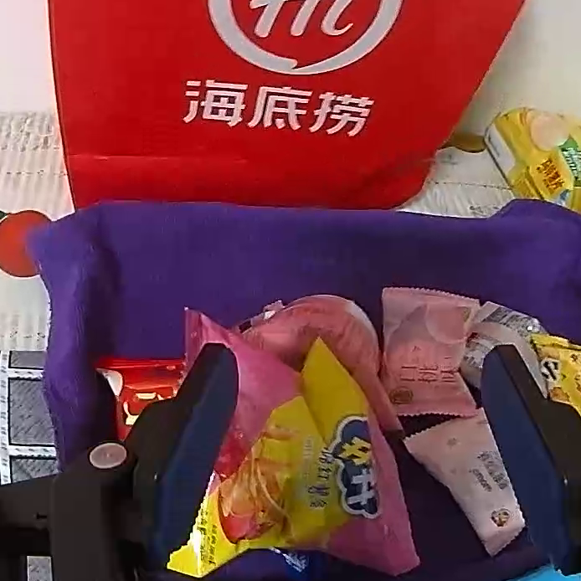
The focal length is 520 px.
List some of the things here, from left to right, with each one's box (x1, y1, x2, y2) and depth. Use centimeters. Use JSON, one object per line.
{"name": "red snack packet", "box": [95, 357, 185, 441], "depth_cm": 20.1}
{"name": "pink yellow snack bag", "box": [168, 311, 419, 578], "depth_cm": 15.0}
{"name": "pink snack packet", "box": [185, 310, 419, 575], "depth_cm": 16.6}
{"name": "pink snack packet", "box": [240, 295, 401, 431], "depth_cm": 20.8}
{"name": "pink snack packet", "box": [382, 288, 480, 417], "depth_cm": 26.5}
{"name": "pink snack packet", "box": [404, 410, 525, 556], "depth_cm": 22.9}

